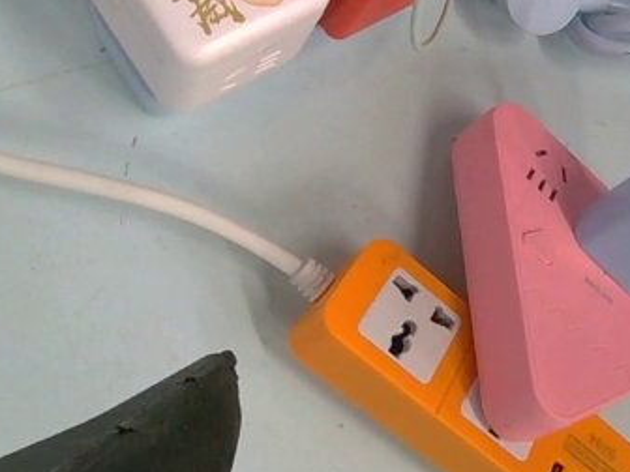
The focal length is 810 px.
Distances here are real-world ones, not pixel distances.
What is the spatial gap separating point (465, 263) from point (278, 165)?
85mm

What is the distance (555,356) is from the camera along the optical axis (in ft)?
0.924

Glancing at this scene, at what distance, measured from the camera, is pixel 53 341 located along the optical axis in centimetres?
31.0

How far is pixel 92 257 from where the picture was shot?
317 millimetres

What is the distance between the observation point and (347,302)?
0.958ft

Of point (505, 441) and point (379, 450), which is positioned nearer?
point (505, 441)

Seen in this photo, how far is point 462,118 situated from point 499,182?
0.057 m

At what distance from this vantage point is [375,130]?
0.345 m

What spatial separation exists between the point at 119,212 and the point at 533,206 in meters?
0.156

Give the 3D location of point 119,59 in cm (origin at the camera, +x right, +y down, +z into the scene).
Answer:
(-6.9, -6.4, 31.7)

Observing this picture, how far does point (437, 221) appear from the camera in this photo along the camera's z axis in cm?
34.5

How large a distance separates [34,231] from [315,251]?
101 millimetres

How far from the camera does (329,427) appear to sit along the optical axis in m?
0.325

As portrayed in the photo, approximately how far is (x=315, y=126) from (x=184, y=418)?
0.744ft

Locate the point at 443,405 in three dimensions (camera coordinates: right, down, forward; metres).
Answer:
(0.047, 0.062, 0.290)

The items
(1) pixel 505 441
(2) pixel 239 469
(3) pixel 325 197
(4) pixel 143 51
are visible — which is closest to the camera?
(4) pixel 143 51

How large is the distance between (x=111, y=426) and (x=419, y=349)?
0.643 ft

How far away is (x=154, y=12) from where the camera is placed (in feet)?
0.803

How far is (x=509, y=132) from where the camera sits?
31.9 centimetres

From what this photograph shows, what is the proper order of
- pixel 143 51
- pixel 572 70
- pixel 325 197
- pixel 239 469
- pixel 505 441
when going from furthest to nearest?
pixel 572 70 > pixel 325 197 > pixel 239 469 > pixel 505 441 > pixel 143 51

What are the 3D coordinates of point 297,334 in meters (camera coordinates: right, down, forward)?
(-0.005, 0.036, 0.302)

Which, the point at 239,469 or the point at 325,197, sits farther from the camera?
the point at 325,197

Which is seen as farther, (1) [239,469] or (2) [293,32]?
(1) [239,469]
